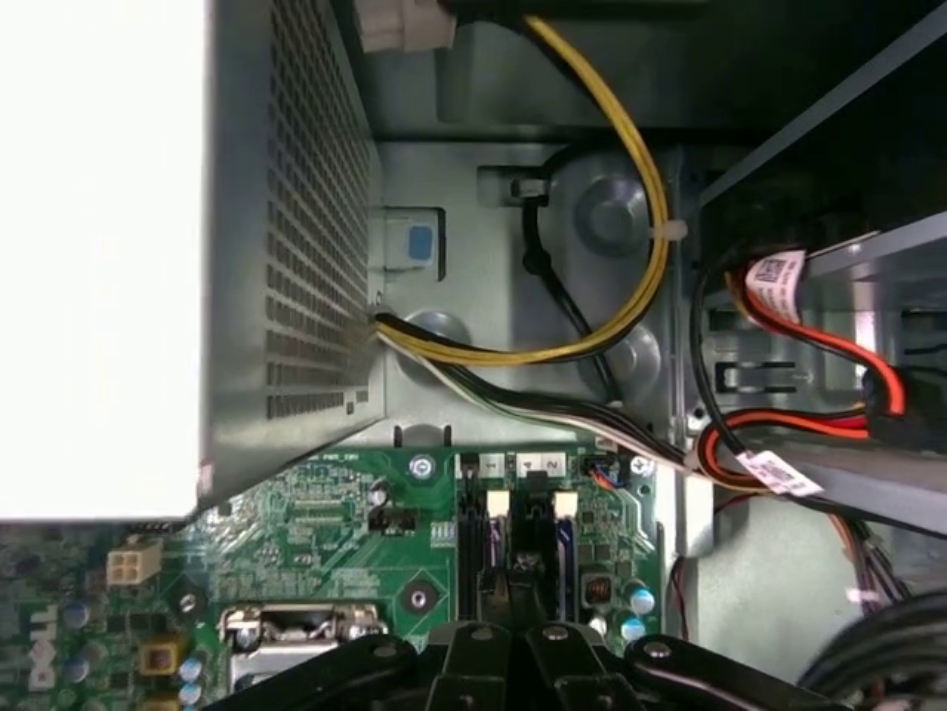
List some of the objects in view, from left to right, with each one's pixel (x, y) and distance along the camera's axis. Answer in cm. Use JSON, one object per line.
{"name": "green motherboard", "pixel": [327, 551], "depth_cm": 19.2}
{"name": "black cable", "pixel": [536, 259], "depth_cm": 20.7}
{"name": "black cable", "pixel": [560, 159], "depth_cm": 20.7}
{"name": "black cable", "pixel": [703, 382], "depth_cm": 14.5}
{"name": "red and black cable", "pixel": [851, 424], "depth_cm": 13.7}
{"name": "black cable", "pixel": [895, 590], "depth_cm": 15.4}

